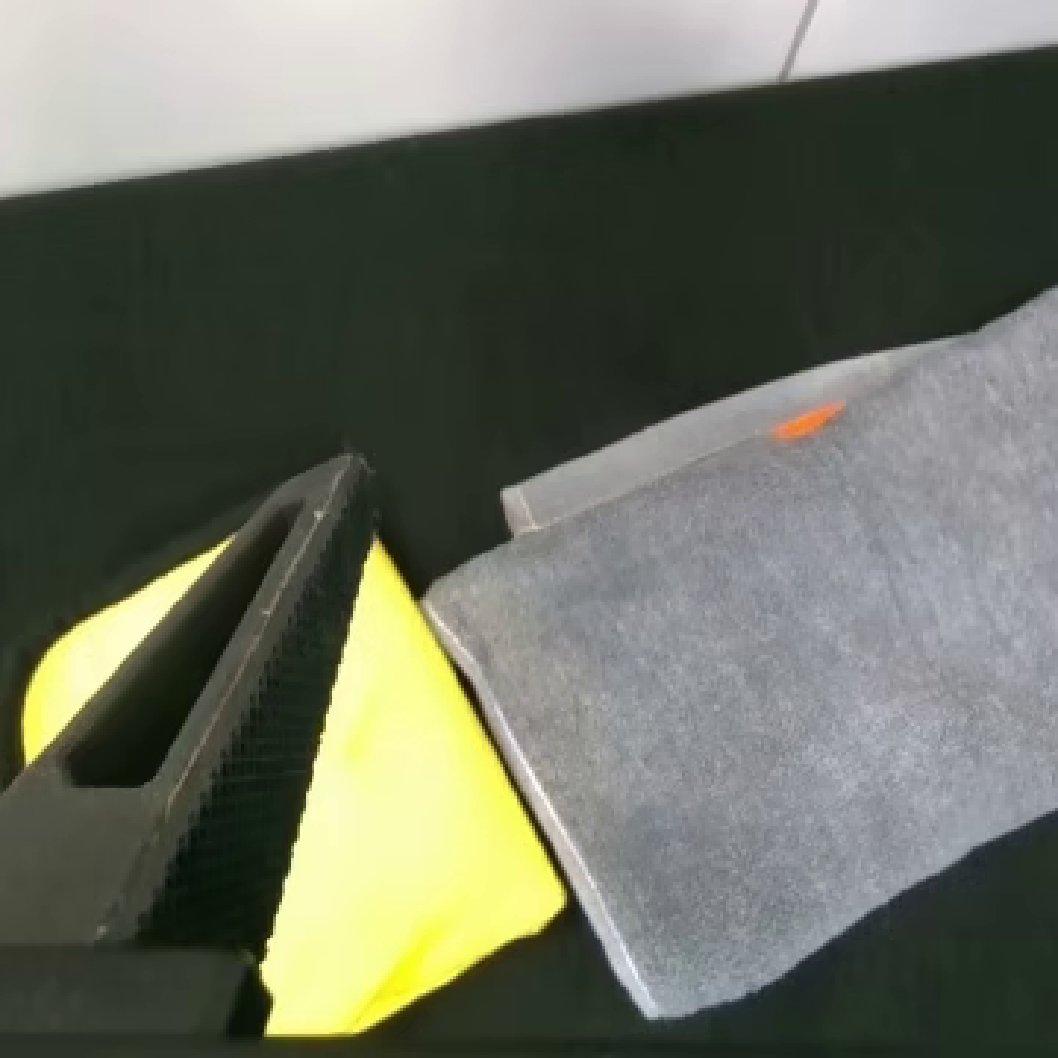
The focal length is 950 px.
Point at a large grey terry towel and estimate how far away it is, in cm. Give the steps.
Location: (786, 650)
Edges: (814, 432), (1021, 824)
Size in the image = √((1021 − 814)² + (824 − 432)²) = 443 px
Real size ≈ 16.1 cm
Distance = focal length × real size / size in the image = 950 × 16.1 / 443 = 34.5 cm
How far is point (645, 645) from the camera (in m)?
0.330
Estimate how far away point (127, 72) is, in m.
0.328
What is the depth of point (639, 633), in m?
0.330
